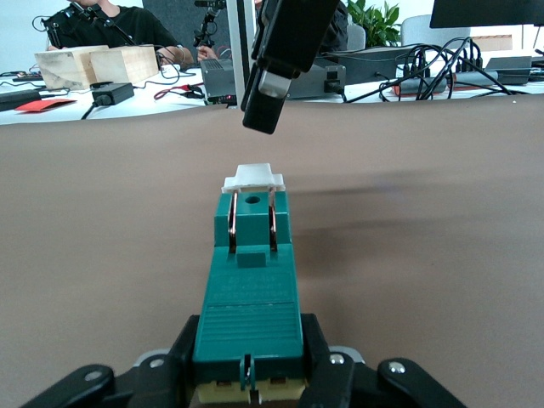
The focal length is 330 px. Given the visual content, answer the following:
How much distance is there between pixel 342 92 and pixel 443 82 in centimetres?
19.7

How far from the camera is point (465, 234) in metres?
0.226

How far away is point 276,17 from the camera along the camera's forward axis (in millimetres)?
178

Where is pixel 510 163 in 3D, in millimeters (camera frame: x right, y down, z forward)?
(233, -44, 323)

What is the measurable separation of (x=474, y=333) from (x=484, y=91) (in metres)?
0.617

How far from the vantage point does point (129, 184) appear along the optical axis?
12.89 inches

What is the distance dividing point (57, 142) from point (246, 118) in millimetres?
386

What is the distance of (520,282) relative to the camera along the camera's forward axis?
0.602 ft

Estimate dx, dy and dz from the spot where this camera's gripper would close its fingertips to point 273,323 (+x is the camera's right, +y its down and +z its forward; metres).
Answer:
(0.010, -0.017, -0.035)

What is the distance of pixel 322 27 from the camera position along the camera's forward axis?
180 millimetres

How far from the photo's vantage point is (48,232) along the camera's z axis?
0.258 metres

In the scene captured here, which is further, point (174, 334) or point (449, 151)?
point (449, 151)

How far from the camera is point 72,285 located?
0.664 ft

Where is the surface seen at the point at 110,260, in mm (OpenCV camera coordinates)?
(-112, 36, 222)

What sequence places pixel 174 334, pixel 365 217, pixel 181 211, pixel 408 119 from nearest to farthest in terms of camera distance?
pixel 174 334 → pixel 365 217 → pixel 181 211 → pixel 408 119

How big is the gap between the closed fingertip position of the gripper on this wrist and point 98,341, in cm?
7.9

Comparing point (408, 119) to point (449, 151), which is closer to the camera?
point (449, 151)

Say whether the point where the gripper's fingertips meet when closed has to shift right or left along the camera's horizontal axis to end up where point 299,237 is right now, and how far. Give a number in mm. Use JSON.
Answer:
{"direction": "right", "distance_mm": 28}

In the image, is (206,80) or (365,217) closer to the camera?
(365,217)

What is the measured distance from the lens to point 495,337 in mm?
154

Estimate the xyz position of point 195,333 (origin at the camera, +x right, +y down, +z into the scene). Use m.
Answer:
(-0.033, 0.053, 0.138)

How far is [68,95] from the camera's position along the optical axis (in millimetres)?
809

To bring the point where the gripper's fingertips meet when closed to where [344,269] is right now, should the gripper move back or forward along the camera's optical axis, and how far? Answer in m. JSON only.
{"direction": "forward", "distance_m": 0.037}

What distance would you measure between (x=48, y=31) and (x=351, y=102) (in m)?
1.598

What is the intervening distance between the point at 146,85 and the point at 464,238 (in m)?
0.882

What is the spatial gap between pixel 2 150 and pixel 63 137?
2.96 inches

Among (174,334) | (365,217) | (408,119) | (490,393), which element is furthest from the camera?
(408,119)
